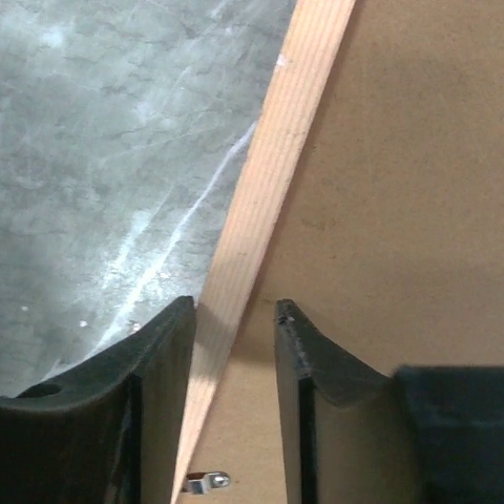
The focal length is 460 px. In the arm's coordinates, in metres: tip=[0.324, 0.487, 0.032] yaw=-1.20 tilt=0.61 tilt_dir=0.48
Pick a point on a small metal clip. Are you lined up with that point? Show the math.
Small metal clip: at (202, 482)
Going straight down, the gripper lands at: (237, 297)
Gap right in the image ≈ -0.016 m
Gap up in the image ≈ -0.084 m
Image right, in the arm's axes = (cos(yaw), sin(yaw)) = (cos(-1.20), sin(-1.20)) = (0.362, -0.932)
Image up, in the arm's axes = (-sin(yaw), cos(yaw)) = (0.932, 0.362)
Move = gap right * image right + gap up * image up = -0.016 * (0.362, -0.932) + (-0.084) * (0.932, 0.362) = (-0.084, -0.015) m
Target = tip + move = (0.324, 0.487) + (-0.084, -0.015) = (0.240, 0.472) m
Length of the move = sqrt((-0.084)^2 + (-0.015)^2) = 0.085 m
Lined up (within 0.02 m)? 0.085 >= 0.02, so no
